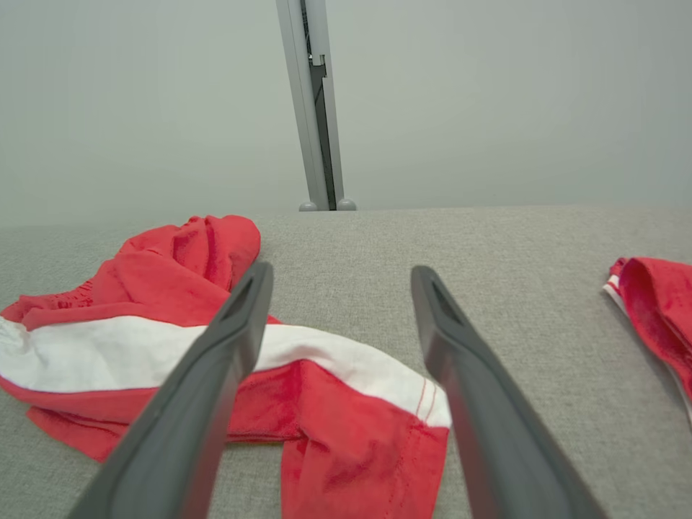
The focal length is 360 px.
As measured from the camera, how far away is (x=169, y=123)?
64.4cm

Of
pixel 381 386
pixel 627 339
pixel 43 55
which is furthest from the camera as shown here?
pixel 43 55

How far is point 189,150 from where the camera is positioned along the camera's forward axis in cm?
66.8

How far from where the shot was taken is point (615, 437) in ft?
0.523

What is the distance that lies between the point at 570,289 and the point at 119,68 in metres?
0.739

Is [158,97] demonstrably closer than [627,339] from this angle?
No

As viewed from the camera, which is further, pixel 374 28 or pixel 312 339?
pixel 374 28

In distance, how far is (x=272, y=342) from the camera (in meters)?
0.165

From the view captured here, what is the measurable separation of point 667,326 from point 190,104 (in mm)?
700

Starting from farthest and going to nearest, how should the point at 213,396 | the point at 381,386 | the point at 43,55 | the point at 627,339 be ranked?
1. the point at 43,55
2. the point at 627,339
3. the point at 381,386
4. the point at 213,396

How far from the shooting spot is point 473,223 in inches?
13.68

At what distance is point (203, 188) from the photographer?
2.331 ft

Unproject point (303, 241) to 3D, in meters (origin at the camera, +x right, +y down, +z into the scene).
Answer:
(-0.040, -0.017, 0.337)

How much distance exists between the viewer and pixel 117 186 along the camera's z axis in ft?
2.372

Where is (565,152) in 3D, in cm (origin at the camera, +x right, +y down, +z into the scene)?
(37.7, -18.5, 60.4)

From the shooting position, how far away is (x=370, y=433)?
144mm

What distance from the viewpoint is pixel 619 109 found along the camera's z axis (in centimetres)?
55.7

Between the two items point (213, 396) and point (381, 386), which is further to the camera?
point (381, 386)

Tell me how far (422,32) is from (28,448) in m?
0.638

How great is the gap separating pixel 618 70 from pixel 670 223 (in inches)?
13.88

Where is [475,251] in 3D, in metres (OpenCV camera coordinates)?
(0.107, -0.007, 0.295)

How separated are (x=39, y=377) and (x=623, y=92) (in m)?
0.771

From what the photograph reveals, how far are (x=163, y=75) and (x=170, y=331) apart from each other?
1.966 feet
